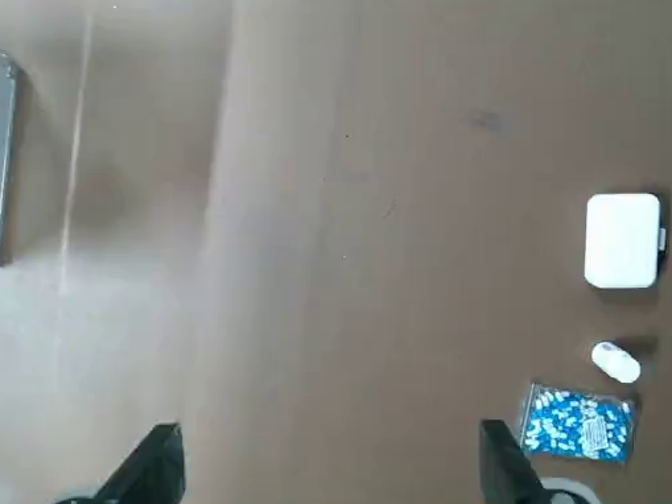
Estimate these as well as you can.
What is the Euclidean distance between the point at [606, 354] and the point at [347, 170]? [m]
0.376 m

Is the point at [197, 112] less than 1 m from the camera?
yes

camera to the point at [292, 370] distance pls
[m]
The point at [292, 370] sits about 0.632 m away.

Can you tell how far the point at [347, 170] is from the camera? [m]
The point at [347, 170] sits about 0.596 m away.

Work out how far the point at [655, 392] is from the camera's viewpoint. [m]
0.614 m from the camera.

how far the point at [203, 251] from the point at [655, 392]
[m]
It comes to 0.582 m.

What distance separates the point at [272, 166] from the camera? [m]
About 0.599 m.

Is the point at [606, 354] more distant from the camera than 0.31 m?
yes

